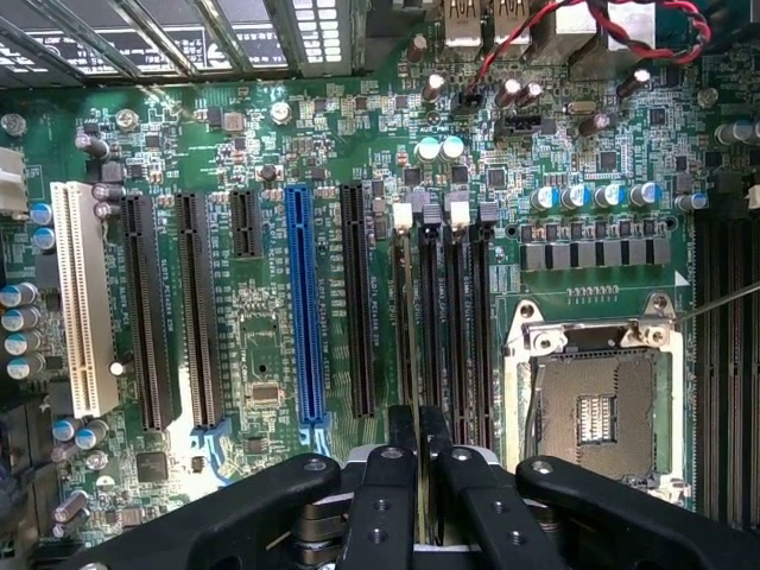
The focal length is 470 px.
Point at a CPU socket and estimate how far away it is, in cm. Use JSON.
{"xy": [594, 410], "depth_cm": 19.3}
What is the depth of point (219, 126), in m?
0.180
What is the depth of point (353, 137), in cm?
18.3
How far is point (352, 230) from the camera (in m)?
0.179
